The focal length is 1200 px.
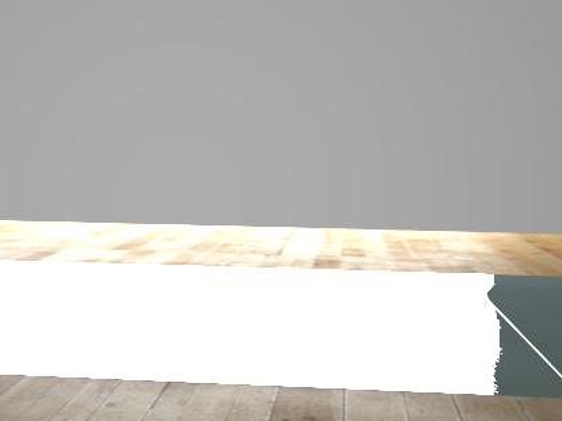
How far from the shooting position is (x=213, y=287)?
413 cm

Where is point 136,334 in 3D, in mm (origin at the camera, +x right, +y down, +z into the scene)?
(-365, 312, 3030)

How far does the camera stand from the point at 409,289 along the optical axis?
13.8 ft

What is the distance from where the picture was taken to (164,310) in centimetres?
350

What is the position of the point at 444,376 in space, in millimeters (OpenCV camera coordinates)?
(339, 347, 2584)

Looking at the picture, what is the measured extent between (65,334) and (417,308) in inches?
46.1

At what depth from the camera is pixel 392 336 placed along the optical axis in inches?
123

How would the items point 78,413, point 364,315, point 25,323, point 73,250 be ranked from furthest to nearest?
point 73,250 > point 364,315 > point 25,323 > point 78,413

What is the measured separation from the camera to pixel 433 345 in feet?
9.83

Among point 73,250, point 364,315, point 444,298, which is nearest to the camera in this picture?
point 364,315

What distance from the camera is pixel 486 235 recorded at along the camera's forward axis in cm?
711

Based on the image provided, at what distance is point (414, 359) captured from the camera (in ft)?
9.16

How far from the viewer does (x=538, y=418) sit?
221cm

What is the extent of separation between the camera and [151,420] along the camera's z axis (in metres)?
2.09

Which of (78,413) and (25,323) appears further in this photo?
(25,323)

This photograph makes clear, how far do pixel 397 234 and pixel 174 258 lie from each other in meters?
2.20

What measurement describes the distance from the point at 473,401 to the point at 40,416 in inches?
32.3

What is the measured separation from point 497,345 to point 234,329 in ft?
2.19

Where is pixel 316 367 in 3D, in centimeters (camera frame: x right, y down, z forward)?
(8, 34, 265)

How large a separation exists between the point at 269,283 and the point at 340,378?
1.78 metres

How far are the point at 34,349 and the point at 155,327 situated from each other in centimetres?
46

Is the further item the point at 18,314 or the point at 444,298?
the point at 444,298

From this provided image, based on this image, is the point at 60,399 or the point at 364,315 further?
the point at 364,315
